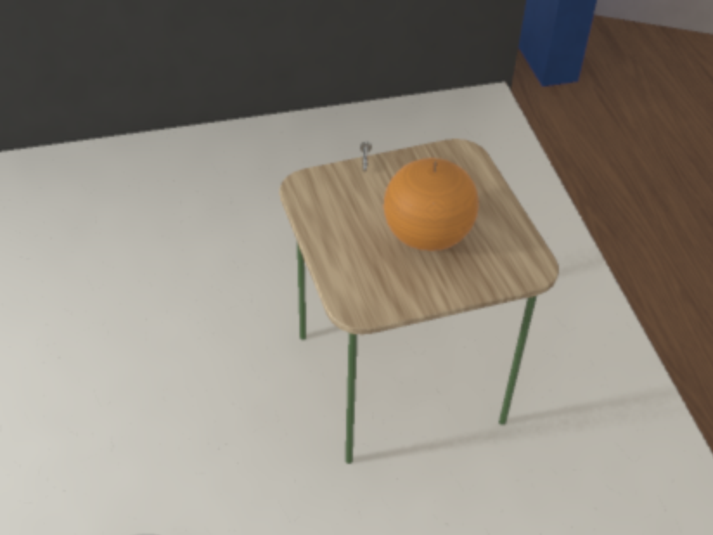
Q1. Find the distance between the surface at (360, 14) and the camera.
a: 6.23 m
b: 2.87 m
c: 1.32 m
A1. c

Q2. Relative to the camera, is the surface at (232, 307) nearer than the surface at (511, 250)?
a: No
b: Yes
A2. a

Q3. The surface at (42, 139) is less than 2 m from camera, true?
a: No
b: Yes
A3. b

Q4. Which has more distance from the camera: the surface at (224, 236) or the surface at (393, 293)?
a: the surface at (393, 293)
b: the surface at (224, 236)
A4. b

